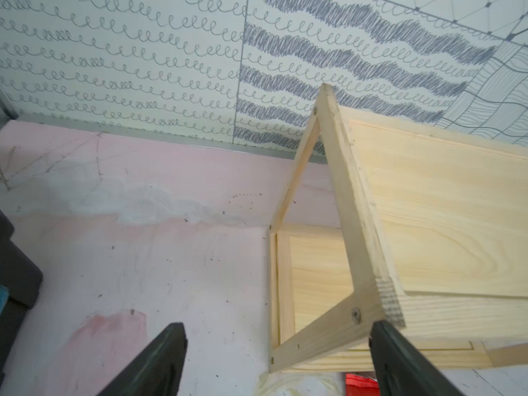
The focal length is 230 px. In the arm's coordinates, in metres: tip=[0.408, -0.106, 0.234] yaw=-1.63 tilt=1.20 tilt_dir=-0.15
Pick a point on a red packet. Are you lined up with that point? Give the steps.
Red packet: at (362, 391)
Where the gripper would land if lowered vertically: (236, 389)
Offset right in the image: about 0.140 m
Offset up in the image: about -0.002 m
Image right, in the arm's axes = (cos(yaw), sin(yaw)) = (cos(-1.63), sin(-1.63)) = (-0.059, -0.998)
Image up, in the arm's axes = (-sin(yaw), cos(yaw)) = (0.998, -0.059)
Move = offset right * image right + offset up * image up = 0.140 * (-0.059, -0.998) + (-0.002) * (0.998, -0.059) = (-0.010, -0.140) m
Goal = tip + move = (0.408, -0.106) + (-0.010, -0.140) = (0.398, -0.246) m
Length of the move = sqrt((-0.010)^2 + (-0.140)^2) = 0.140 m
Lined up (within 0.02 m)? 0.140 >= 0.02, so no
